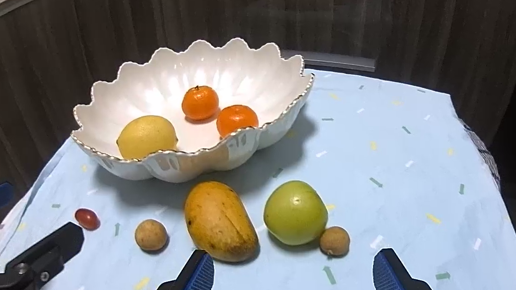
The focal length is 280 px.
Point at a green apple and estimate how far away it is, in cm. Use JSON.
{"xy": [294, 212], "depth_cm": 19.7}
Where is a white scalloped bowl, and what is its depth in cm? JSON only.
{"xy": [270, 137], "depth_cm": 26.1}
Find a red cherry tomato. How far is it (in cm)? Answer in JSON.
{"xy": [87, 219], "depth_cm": 21.4}
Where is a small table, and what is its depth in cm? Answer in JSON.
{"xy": [450, 192], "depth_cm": 25.4}
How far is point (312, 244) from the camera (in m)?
0.22
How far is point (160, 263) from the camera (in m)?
0.20
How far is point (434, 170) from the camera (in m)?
0.28
